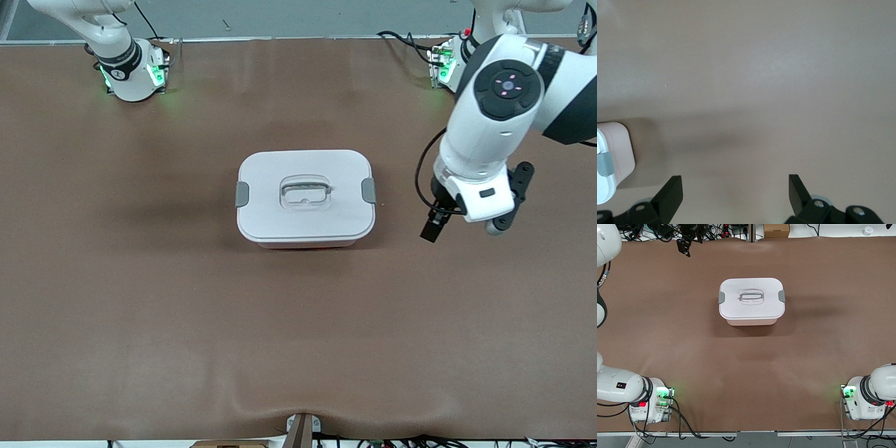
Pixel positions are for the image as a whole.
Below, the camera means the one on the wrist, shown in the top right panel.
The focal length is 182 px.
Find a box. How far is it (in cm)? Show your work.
Position in the image: (615, 149)
Edges: (616, 122), (616, 189)
Size in pixels = 189 − 122 = 67 px
Actual size ≈ 21.1 cm
Distance = focal length × actual size / size in pixels = 182 × 21.1 / 67 = 57.3 cm
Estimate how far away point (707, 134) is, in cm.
62.7
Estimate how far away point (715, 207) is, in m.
0.672
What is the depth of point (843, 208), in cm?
65.5
